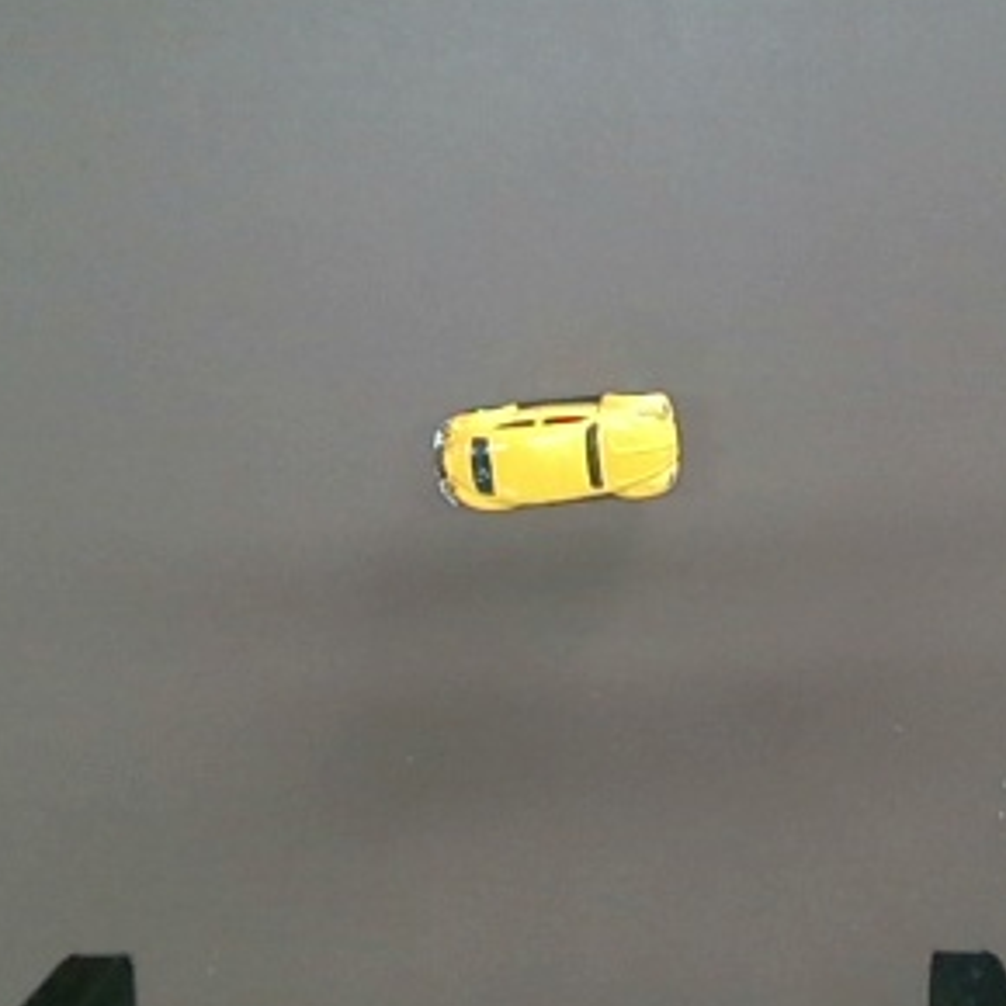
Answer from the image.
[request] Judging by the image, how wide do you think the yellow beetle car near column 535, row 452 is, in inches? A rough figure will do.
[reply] 2 inches
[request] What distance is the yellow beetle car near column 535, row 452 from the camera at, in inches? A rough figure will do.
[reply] 23 inches
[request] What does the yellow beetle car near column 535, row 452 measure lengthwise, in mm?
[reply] 109 millimetres
